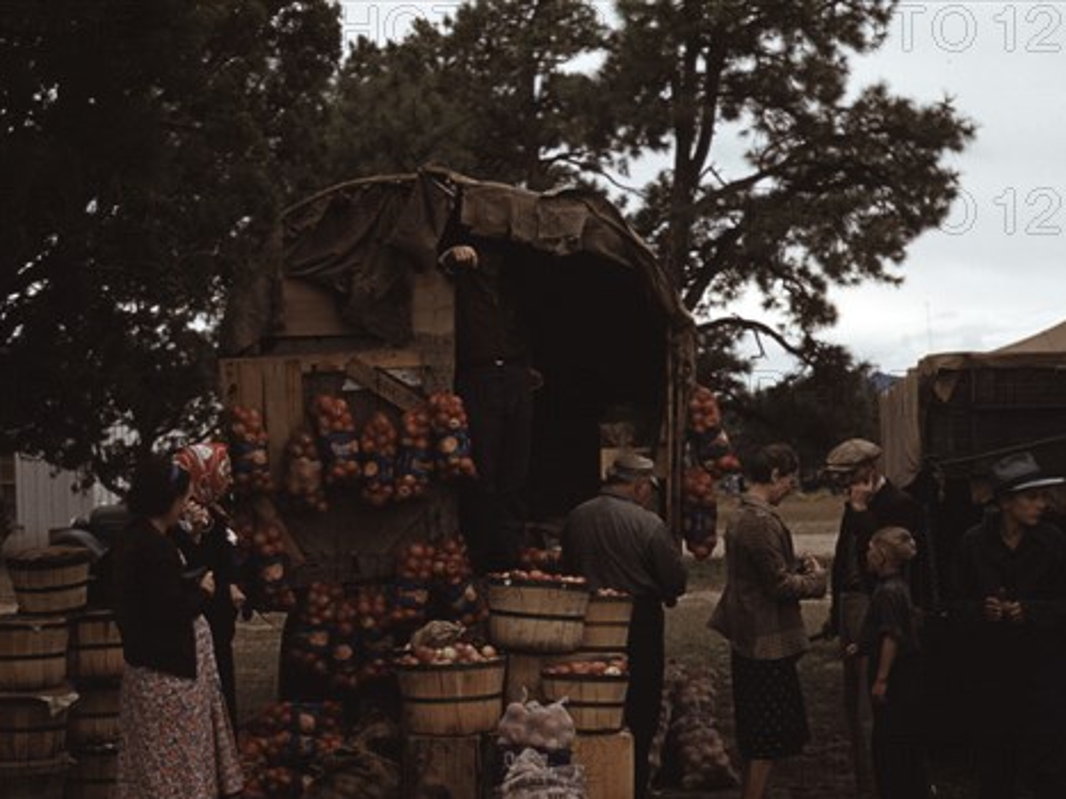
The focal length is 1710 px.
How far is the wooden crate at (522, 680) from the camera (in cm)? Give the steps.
Opposite edges: (517, 652), (517, 700)
Real size ~ 26.4 cm
Size in pixels = 700 - 652 = 48 px
Distance from the camera = focal length * real size / size in pixels = 1710 * 26.4 / 48 = 940.5 cm
